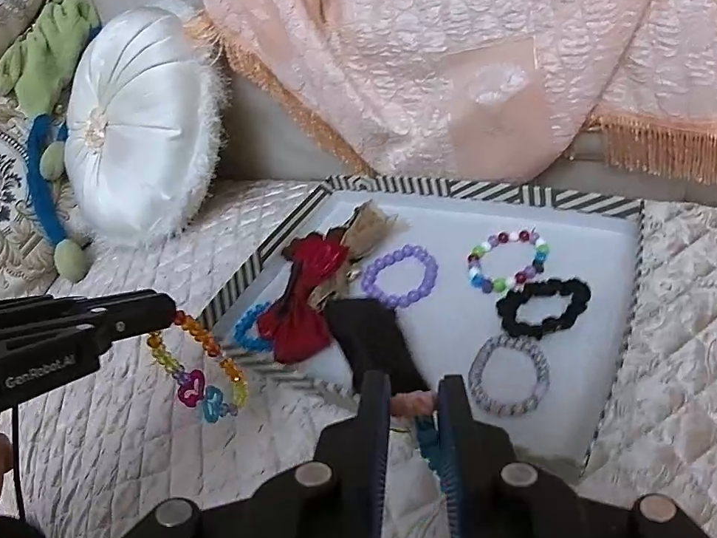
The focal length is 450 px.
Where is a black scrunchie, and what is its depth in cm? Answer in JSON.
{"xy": [551, 287], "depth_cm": 32.5}
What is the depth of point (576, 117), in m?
0.346
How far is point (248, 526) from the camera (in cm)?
6.4
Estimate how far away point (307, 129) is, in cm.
56.2
